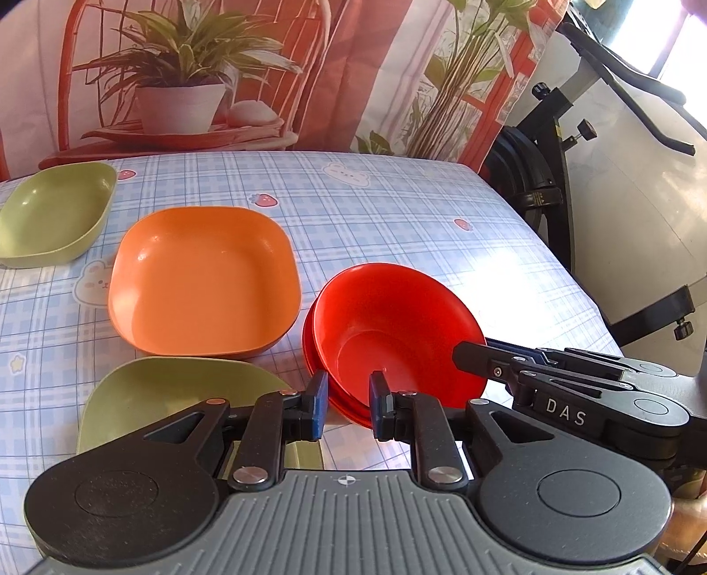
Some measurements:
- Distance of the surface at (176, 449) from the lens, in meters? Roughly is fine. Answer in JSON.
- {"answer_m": 0.06}
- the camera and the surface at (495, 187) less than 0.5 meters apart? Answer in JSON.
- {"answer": false}
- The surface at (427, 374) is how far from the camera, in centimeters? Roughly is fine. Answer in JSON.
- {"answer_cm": 22}
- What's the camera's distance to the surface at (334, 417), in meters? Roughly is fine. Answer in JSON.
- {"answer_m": 0.23}
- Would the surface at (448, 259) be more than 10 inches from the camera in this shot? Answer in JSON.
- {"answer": true}
